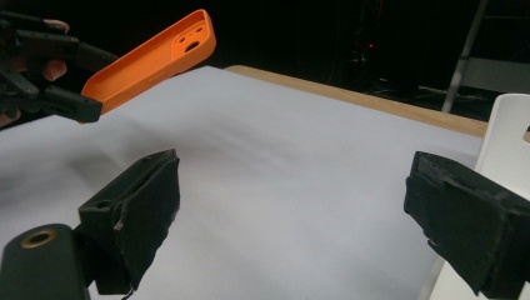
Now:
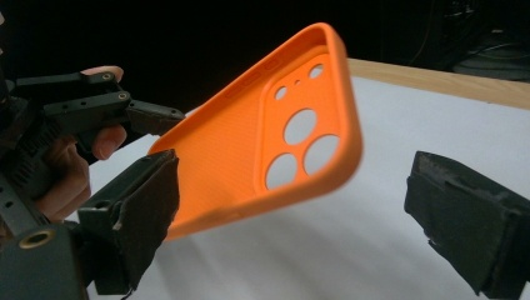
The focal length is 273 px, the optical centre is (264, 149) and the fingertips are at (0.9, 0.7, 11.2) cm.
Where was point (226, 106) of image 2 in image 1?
[149, 51]
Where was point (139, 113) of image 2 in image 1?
[87, 50]
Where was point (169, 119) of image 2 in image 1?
[108, 57]
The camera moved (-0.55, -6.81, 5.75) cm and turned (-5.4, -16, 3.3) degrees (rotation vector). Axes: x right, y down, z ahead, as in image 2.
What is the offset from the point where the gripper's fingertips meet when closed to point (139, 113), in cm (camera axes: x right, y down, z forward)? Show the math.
Match in image 1: (87, 50)
Lens distortion: small
With the camera's turn undone = (87, 50) rotated by (5.4, 16, -3.3) degrees = (171, 42)
Shift in y = 42 − 113 = -71 px
Pixels from centre = 42 − 149 = -107 px
Depth = (focal length × move down − pixels from centre × move ahead) / shift = (273 × (-6.81) − (-107) × 5.75) / (-71) = (-1859.13 − (-615.25)) / (-71) = -1243.88 / (-71) = 17.5 cm
Right of the camera = (x − centre x) × depth / focal length = (139 − 264) × 17.5 / 273 = -8.0 cm
Down from the camera = (y − centre y) × depth / focal length = (113 − 149) × 17.5 / 273 = -2.3 cm
From the fingertips = (right, down, depth) − fingertips = (-8.0, -2.3, 17.5) − (0.9, 0.7, 11.2) = (-8.9, -3.0, 6.3) cm
Between the fingers? no
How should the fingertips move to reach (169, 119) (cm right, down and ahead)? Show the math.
Match in image 1: (108, 57)
Lens distortion: small
With the camera's turn undone = (108, 57) rotated by (5.4, 16, -3.3) degrees = (189, 46)
Shift in y = 46 − 119 = -73 px
Pixels from centre = 46 − 149 = -103 px
Depth = (focal length × move down − pixels from centre × move ahead) / shift = (273 × (-6.81) − (-103) × 5.75) / (-73) = (-1859.13 − (-592.25)) / (-73) = -1266.88 / (-73) = 17.4 cm
Right of the camera = (x − centre x) × depth / focal length = (169 − 264) × 17.4 / 273 = -6.1 cm
Down from the camera = (y − centre y) × depth / focal length = (119 − 149) × 17.4 / 273 = -1.9 cm
From the fingertips = (right, down, depth) − fingertips = (-6.1, -1.9, 17.4) − (0.9, 0.7, 11.2) = (-7.0, -2.6, 6.2) cm
Between the fingers? no
